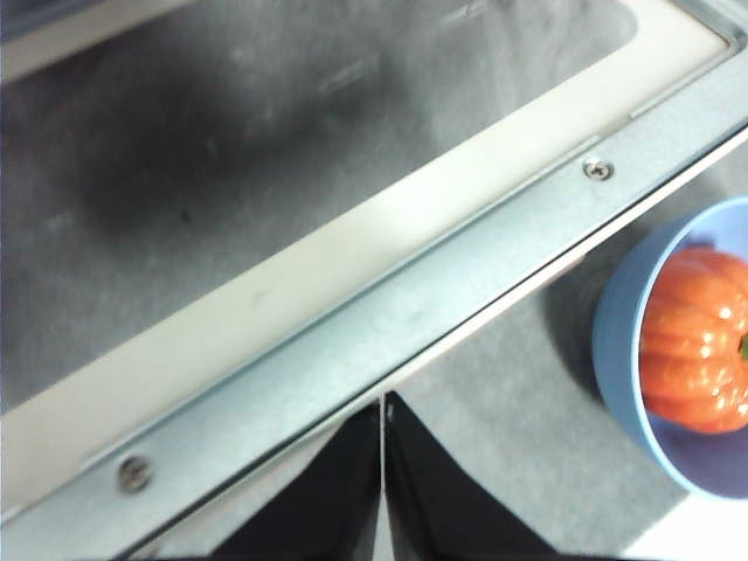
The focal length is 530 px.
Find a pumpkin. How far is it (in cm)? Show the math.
Position in the image: (694, 327)
Edge pixels: (693, 247), (693, 429)
Apparent size = 429 − 247 = 182 px
Real size ≈ 8.3 cm
Distance = focal length × real size / apparent size = 530 × 8.3 / 182 = 24.2 cm
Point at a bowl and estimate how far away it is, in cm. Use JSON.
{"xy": [707, 464], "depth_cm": 25.4}
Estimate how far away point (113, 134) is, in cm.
20.4
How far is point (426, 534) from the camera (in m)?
0.077
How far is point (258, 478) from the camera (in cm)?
12.0
